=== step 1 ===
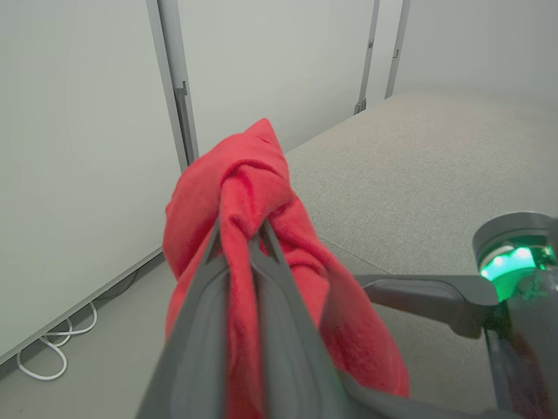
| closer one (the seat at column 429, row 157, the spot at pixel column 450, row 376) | spot at pixel column 450, row 376 |
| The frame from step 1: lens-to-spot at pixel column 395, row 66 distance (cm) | 136 |
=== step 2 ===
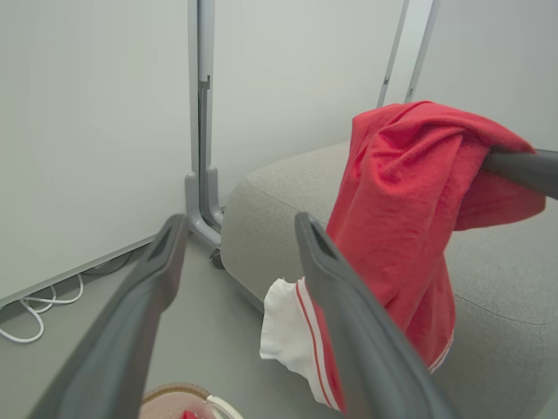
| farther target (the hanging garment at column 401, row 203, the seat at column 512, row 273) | seat |
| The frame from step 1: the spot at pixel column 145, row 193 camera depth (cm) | 70 |
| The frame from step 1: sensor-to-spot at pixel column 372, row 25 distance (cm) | 131 |
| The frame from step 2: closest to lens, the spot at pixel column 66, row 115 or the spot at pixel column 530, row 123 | spot at pixel column 66, row 115 |
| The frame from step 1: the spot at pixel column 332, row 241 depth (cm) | 45 |
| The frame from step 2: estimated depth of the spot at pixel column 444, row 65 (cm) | 127 |
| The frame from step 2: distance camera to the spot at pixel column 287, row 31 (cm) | 85 |
